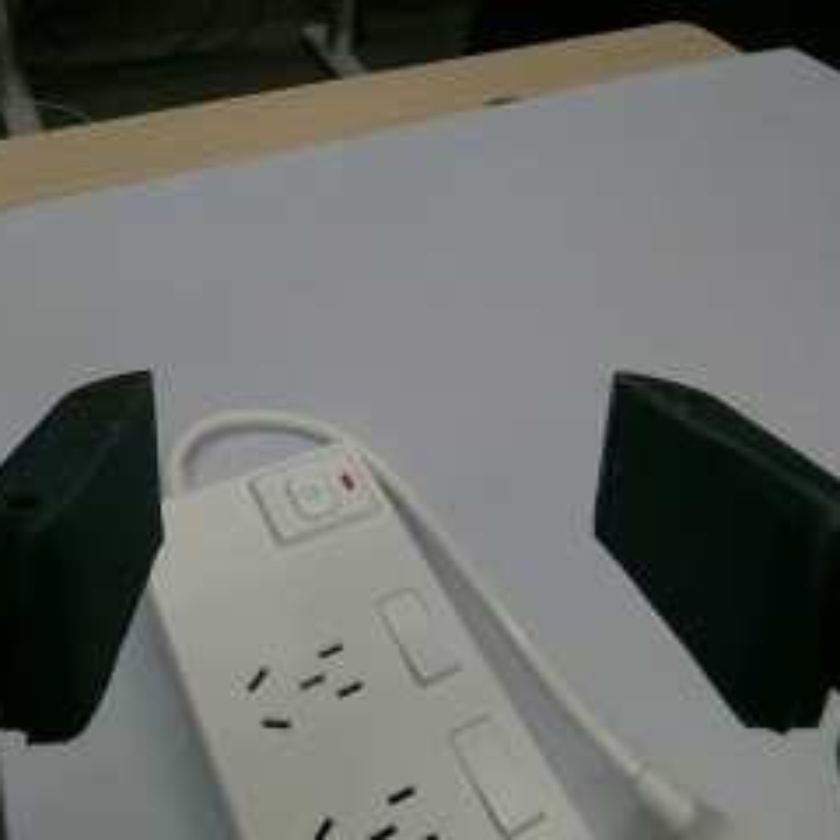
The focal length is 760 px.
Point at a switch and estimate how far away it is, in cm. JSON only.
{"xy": [505, 796], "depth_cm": 20.5}
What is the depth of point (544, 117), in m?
0.484
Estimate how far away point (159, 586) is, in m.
0.237
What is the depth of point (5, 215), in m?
0.383
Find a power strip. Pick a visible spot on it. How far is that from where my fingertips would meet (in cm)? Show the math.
Where the fingertips would meet: at (394, 470), depth ≈ 11.4 cm
Power strip: at (362, 726), depth ≈ 21.6 cm
Ahead = object depth - fingertip depth = 21.6 - 11.4 = 10.2 cm
Right of the fingertips ≈ 0.0 cm
Down from the fingertips ≈ 7.9 cm
Straight-line distance = √(ahead² + right² + down²) = √(10.2² + 0.0² + 7.9²) = 12.9 cm
